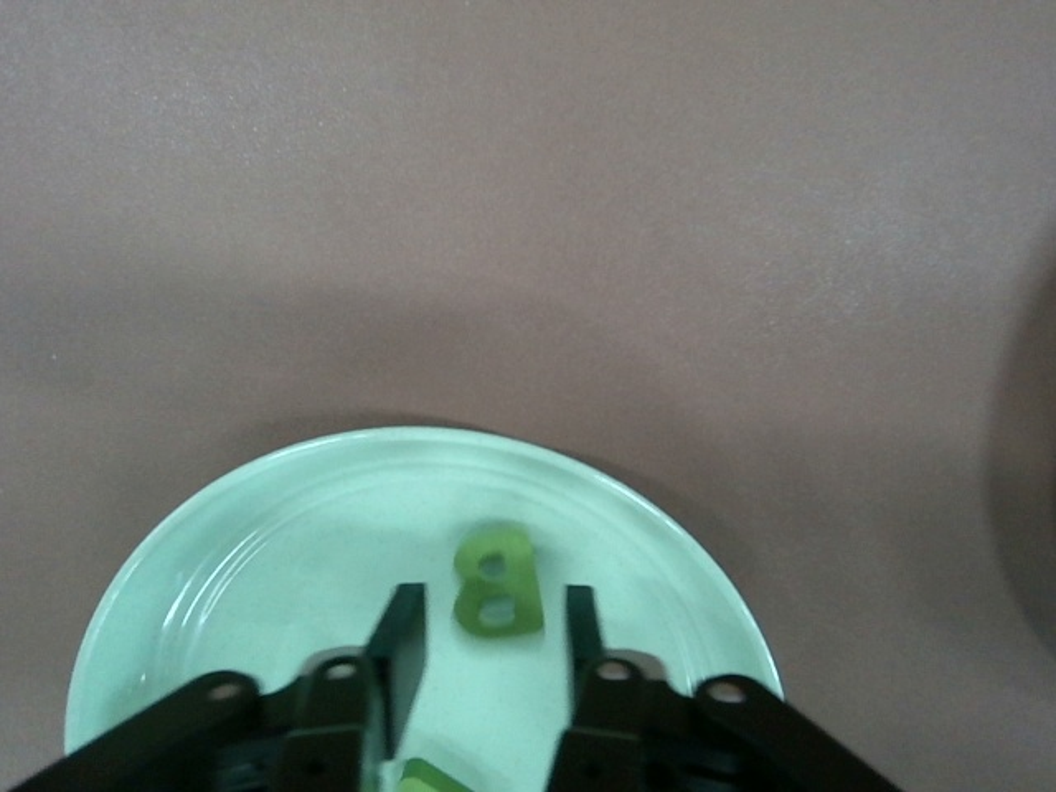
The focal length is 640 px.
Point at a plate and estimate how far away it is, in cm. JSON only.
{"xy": [276, 568], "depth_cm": 18.6}
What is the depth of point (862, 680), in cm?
19.5
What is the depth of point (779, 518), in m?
0.188
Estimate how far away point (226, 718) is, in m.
0.103
